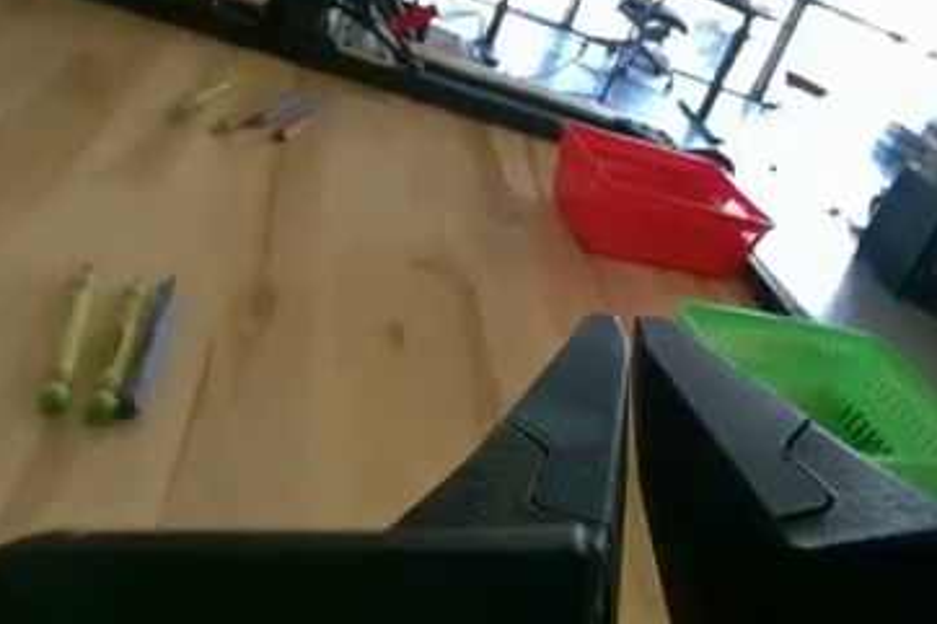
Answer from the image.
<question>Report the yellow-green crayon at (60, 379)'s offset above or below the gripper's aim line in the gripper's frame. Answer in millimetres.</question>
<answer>down by 102</answer>
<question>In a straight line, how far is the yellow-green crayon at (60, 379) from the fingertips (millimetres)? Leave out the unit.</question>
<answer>271</answer>
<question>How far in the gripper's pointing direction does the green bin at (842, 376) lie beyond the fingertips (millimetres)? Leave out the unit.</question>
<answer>333</answer>
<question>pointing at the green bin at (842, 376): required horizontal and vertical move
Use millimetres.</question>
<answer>right by 151 / down by 203</answer>
